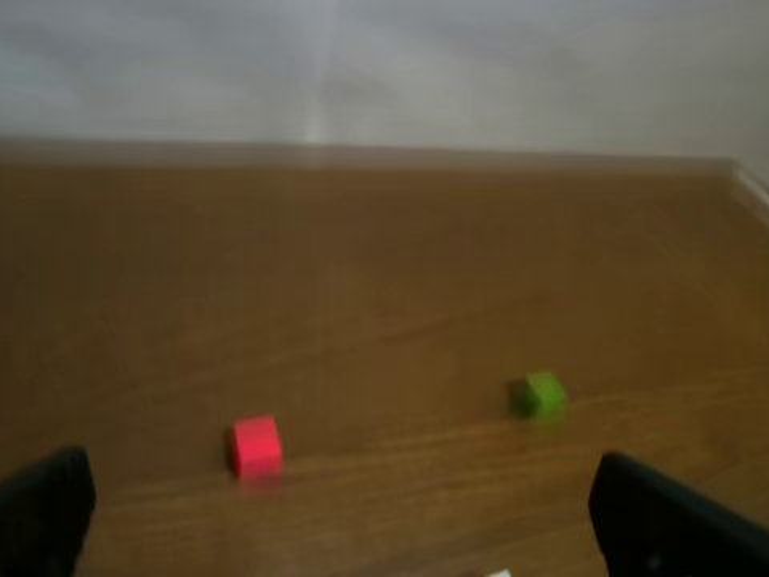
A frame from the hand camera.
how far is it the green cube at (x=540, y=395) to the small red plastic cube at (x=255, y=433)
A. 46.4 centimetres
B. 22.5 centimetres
B. 22.5 centimetres
